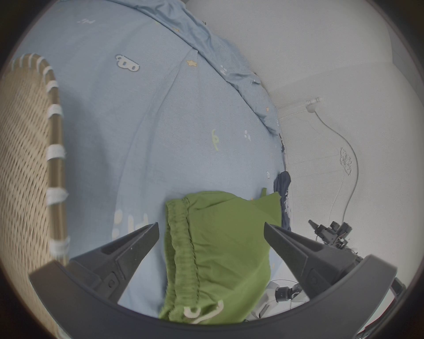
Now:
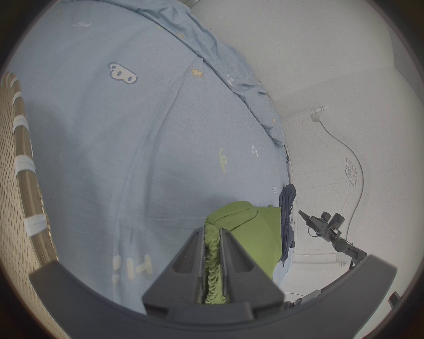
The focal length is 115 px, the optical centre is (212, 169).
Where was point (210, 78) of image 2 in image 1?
[204, 68]
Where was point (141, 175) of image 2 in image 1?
[143, 143]
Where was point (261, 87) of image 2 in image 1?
[255, 77]
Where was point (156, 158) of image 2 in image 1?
[156, 131]
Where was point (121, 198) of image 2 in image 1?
[125, 159]
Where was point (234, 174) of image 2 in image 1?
[226, 153]
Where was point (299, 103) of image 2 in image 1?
[295, 94]
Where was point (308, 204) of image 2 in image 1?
[302, 191]
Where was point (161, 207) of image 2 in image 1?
[159, 171]
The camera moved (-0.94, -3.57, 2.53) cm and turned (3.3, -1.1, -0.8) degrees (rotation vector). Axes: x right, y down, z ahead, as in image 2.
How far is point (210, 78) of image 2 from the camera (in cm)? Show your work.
Same point in image 1: (204, 68)
Lens distortion: too large to triangulate
Depth ≈ 28.1 cm
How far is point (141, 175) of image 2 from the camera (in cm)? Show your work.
Same point in image 1: (143, 143)
Lens distortion: too large to triangulate
Depth ≈ 11.8 cm
